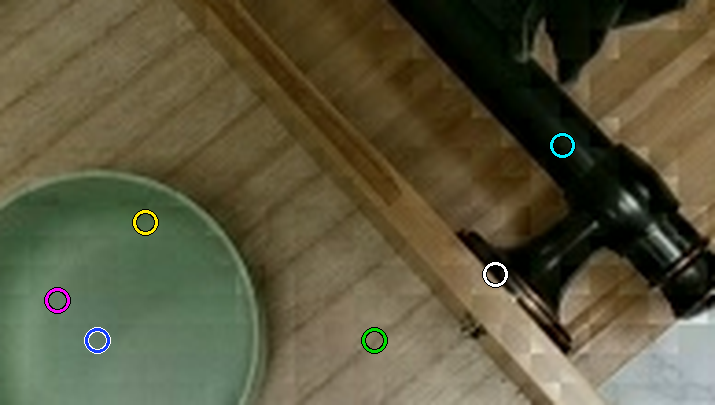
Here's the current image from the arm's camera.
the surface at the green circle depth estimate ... 41.8 centimetres
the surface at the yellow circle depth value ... 41.7 centimetres
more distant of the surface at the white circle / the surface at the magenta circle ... The surface at the magenta circle
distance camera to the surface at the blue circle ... 41.7 centimetres
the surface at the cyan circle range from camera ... 36.4 centimetres
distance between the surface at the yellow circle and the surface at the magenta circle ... 4.4 centimetres
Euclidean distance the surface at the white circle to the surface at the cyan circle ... 5.3 centimetres
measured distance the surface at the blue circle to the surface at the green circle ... 10.2 centimetres
